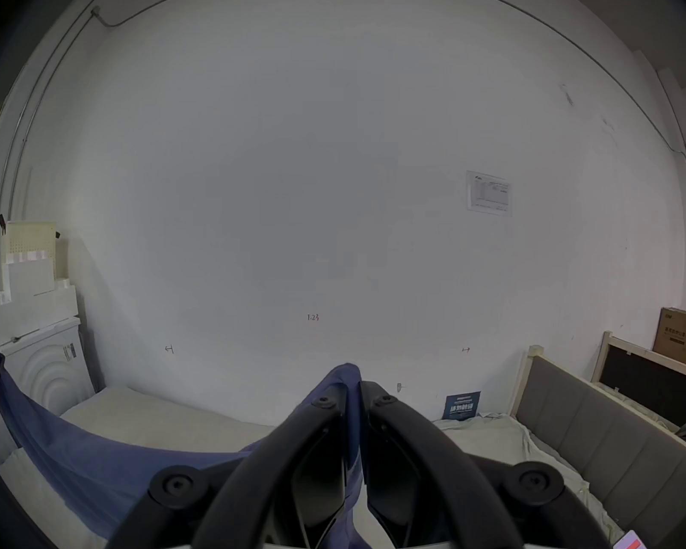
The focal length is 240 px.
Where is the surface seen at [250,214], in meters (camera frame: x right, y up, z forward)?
(-0.331, 0.215, 0.815)

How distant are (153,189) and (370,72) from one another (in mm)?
1017

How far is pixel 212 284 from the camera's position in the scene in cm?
83.2

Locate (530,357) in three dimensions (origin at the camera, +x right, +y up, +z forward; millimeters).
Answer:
(816, -364, 812)

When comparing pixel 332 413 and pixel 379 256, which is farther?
pixel 379 256

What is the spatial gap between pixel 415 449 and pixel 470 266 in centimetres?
92.3

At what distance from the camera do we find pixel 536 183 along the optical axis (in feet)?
2.694

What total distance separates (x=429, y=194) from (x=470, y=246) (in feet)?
0.833

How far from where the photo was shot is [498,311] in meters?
0.863

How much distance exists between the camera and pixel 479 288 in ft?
2.804

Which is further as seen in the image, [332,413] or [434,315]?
[434,315]

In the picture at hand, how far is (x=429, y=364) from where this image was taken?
875 mm

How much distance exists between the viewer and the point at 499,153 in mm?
811

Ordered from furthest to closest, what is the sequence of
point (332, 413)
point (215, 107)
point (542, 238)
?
point (542, 238)
point (215, 107)
point (332, 413)

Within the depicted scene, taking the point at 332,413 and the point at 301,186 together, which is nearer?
the point at 332,413

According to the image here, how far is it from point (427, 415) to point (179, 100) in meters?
1.780

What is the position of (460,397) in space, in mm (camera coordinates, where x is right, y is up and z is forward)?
(507, -538, 891)

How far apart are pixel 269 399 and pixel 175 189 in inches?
36.27

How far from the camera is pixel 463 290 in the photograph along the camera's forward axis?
0.854m

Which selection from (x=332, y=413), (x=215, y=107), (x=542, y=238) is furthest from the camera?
(x=542, y=238)

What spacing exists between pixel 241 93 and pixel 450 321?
1.240 meters

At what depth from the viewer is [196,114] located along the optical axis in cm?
76.2

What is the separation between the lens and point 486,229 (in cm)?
83.7
